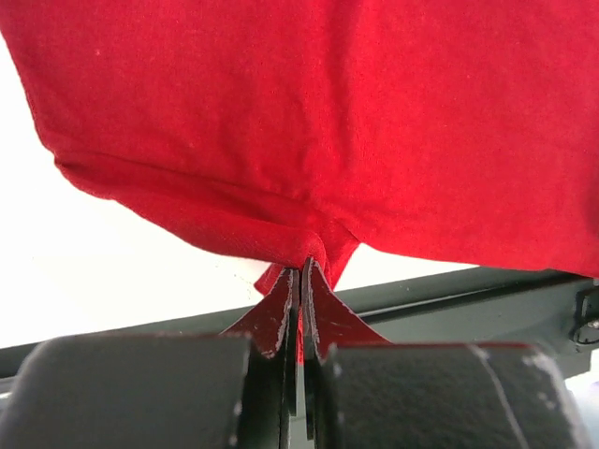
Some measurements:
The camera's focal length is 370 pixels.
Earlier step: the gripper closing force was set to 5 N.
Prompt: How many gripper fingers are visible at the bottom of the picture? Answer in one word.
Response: Two

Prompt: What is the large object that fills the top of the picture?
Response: A piece of fabric

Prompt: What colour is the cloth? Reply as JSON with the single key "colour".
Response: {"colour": "red"}

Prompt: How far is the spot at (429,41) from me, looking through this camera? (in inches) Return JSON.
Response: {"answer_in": 10.8}

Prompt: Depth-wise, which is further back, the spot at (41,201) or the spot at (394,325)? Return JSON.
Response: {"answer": "spot at (394,325)"}

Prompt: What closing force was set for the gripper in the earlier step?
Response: 5 N

